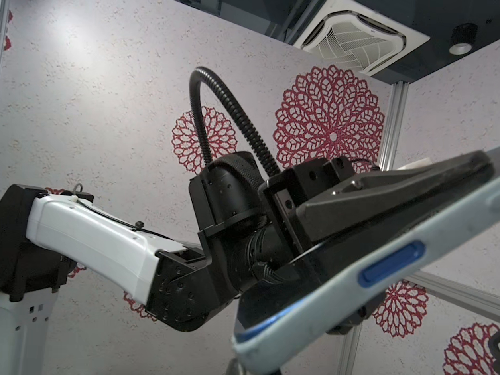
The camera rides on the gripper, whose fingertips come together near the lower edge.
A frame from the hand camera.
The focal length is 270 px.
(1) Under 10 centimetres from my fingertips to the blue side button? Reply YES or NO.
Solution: YES
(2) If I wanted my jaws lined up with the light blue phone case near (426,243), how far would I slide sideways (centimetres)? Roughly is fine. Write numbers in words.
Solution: five centimetres to the right
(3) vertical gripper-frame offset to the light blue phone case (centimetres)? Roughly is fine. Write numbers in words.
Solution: five centimetres up
